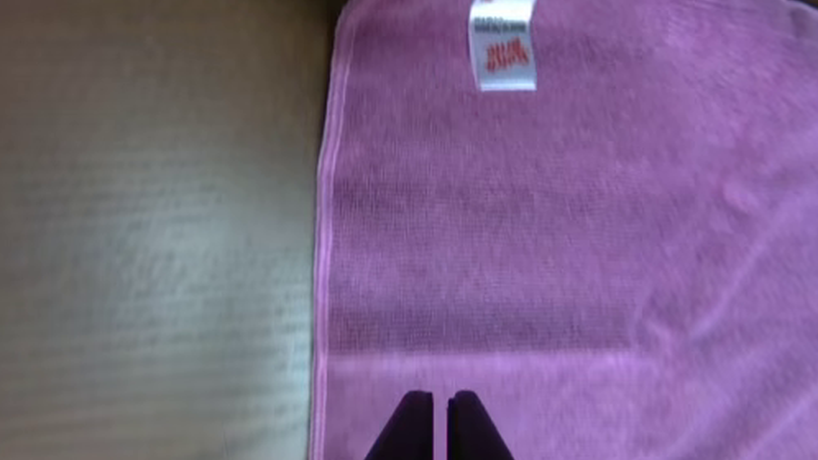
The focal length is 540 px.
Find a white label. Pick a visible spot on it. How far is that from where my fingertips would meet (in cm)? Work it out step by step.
Where the fingertips would meet: at (431, 416), depth ~ 9.5 cm
White label: at (503, 5), depth ~ 15.6 cm
Forward = object depth - fingertip depth = 15.6 - 9.5 = 6.1 cm
Right of the fingertips ~ 2.1 cm
Down from the fingertips ~ -9.9 cm
Distance = sqrt(forward**2 + right**2 + down**2) = sqrt(6.1**2 + 2.1**2 + (-9.9)**2) = 11.8 cm
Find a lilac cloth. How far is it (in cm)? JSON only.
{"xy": [638, 248], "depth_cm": 20.5}
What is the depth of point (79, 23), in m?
0.14
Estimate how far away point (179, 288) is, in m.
0.17
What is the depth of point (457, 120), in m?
0.17
